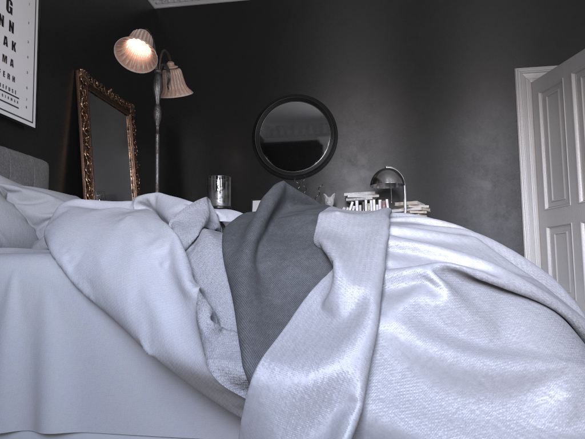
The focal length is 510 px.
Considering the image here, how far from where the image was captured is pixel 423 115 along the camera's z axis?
5.27 metres

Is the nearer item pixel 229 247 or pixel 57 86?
pixel 229 247

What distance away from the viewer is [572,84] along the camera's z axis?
452cm

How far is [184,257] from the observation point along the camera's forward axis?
1414mm

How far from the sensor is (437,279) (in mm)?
1198

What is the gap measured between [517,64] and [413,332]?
4.91 meters

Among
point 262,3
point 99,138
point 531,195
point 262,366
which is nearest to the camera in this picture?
point 262,366

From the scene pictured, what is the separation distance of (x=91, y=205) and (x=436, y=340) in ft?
4.56

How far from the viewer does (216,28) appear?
5.67 meters

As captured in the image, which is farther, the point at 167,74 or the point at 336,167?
the point at 336,167

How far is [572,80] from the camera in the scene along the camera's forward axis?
452 cm

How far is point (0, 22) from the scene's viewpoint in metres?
3.22

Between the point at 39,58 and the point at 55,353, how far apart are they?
2.82 meters

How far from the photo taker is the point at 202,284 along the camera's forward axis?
54.6 inches

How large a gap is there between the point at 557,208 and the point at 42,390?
4.61 m

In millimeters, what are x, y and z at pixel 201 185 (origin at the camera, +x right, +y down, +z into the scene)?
(-998, -483, 5550)

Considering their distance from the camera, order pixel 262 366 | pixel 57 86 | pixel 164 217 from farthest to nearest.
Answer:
pixel 57 86
pixel 164 217
pixel 262 366

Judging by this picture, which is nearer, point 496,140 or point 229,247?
point 229,247

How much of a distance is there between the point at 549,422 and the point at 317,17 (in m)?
5.21

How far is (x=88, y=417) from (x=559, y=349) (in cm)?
130

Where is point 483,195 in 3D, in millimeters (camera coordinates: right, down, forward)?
(1925, -348, 5119)

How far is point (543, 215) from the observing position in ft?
16.3

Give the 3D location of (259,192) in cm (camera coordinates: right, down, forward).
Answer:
(-36, -40, 545)
